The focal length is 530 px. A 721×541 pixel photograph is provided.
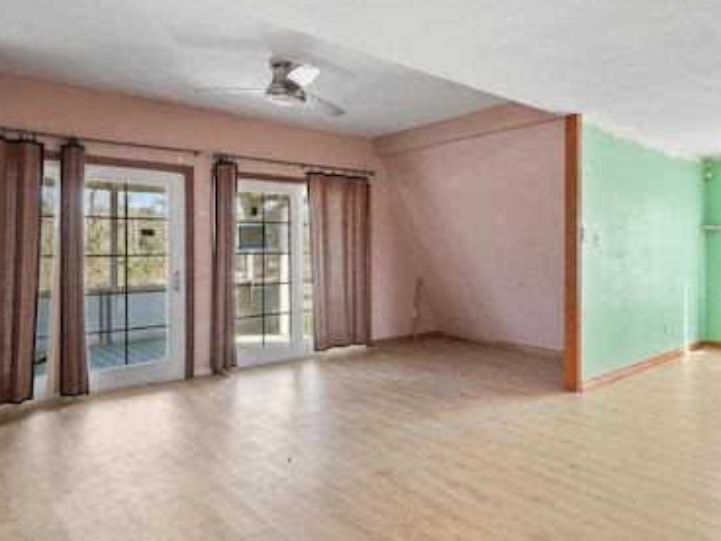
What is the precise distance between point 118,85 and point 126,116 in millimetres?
332

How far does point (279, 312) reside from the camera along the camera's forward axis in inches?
240

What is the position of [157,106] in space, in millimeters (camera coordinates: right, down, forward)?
(-1793, -1519, 5301)

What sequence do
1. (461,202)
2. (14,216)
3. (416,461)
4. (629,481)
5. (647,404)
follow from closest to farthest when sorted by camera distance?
(629,481) → (416,461) → (647,404) → (14,216) → (461,202)

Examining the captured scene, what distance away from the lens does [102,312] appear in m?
5.19

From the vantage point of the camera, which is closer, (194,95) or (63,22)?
(63,22)

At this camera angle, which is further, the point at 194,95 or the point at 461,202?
the point at 461,202

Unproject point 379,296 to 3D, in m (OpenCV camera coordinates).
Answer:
(0.30, 0.33, 6.81)

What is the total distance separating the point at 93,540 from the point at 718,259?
21.0 feet

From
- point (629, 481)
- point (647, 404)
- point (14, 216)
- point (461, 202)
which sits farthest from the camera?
point (461, 202)

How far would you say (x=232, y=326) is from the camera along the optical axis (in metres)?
5.58

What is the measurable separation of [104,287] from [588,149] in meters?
4.43

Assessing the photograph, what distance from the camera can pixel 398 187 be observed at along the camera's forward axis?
21.6 ft

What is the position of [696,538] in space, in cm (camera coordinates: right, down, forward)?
(144, 115, 203)

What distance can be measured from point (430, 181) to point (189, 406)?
3.41 meters

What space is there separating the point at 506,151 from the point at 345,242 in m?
2.19

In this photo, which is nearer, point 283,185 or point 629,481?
point 629,481

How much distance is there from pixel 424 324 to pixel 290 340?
6.51 ft

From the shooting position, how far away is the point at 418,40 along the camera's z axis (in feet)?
9.21

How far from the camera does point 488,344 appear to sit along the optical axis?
6.70 metres

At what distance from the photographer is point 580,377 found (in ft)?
14.0

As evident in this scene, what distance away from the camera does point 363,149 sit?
6.50 meters

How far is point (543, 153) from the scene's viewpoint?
480cm
